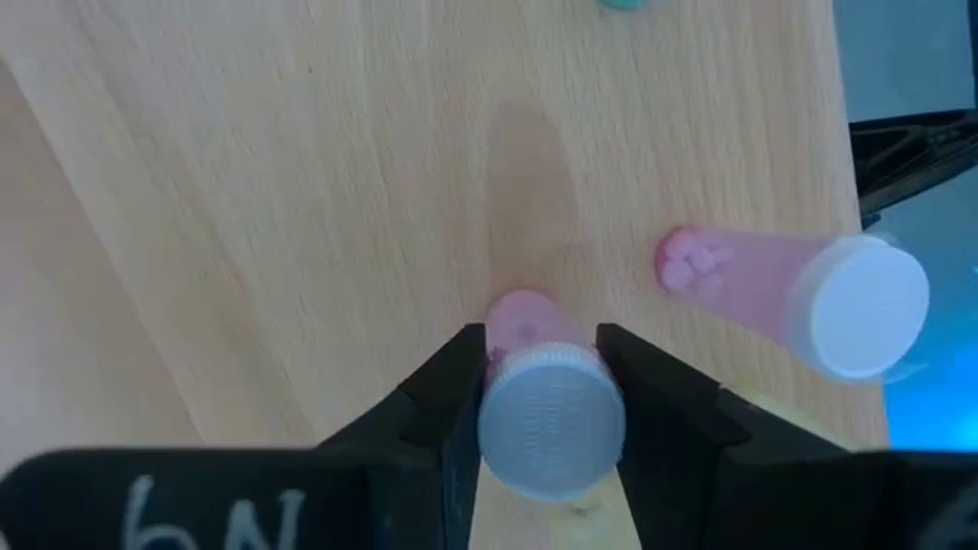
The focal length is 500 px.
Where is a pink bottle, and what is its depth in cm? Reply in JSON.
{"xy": [830, 295], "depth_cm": 8.7}
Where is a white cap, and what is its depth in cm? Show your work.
Position in the image: (552, 413)
Edge pixels: (551, 344), (551, 500)
Size in the image = 500 − 344 = 156 px
Real size ≈ 2.7 cm
Distance = focal length × real size ÷ size in the image = 500 × 2.7 ÷ 156 = 8.7 cm
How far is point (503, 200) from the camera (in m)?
0.13
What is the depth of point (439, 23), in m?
0.12
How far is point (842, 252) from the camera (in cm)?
8.8
